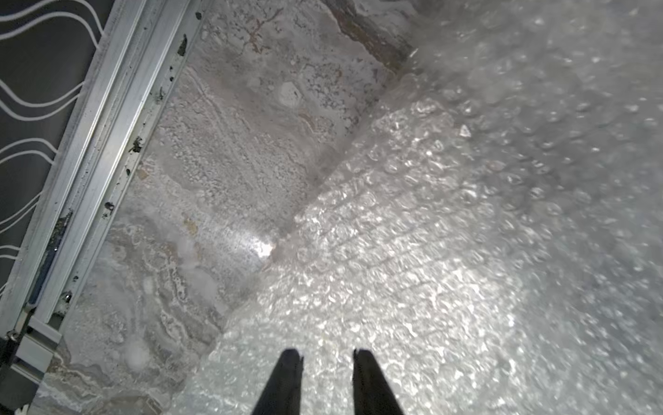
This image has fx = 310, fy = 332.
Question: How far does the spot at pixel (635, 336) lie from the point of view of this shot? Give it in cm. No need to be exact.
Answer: approximately 16 centimetres

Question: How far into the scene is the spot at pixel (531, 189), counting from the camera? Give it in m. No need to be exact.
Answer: approximately 0.15 metres

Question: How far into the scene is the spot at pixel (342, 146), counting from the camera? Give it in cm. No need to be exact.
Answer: approximately 15 centimetres

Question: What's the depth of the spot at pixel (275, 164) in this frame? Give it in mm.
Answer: approximately 156 millimetres

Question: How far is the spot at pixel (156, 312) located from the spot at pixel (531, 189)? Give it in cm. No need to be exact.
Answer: approximately 21 centimetres

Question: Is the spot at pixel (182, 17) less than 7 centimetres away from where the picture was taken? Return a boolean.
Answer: false

